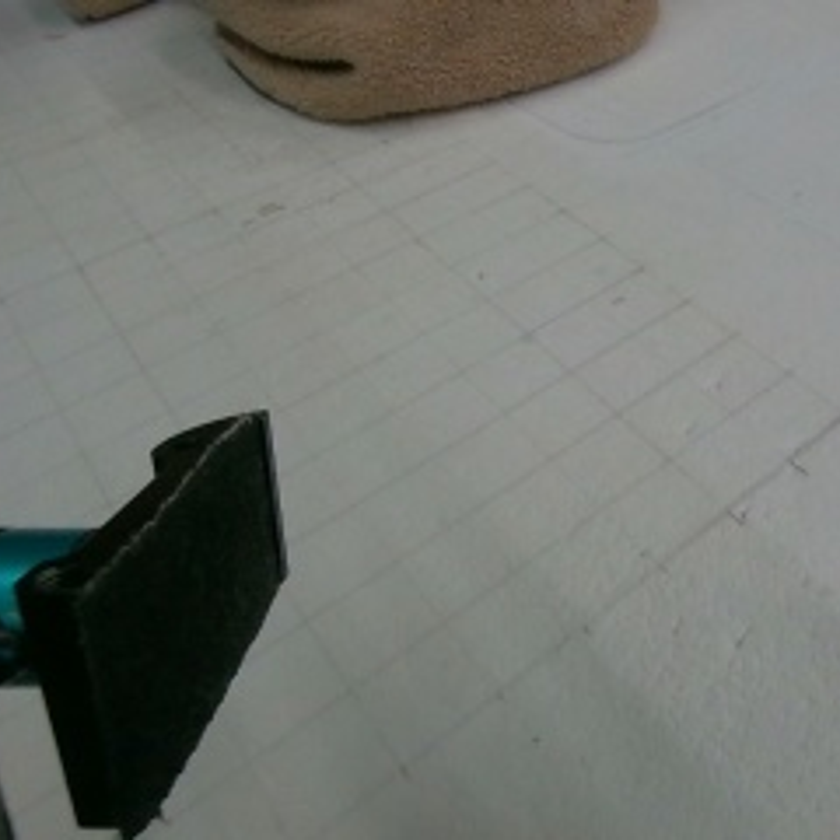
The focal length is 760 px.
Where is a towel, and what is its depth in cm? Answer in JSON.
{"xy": [442, 43], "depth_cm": 29.2}
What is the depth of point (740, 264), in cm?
24.6
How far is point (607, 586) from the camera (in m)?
0.17
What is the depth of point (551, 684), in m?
0.16
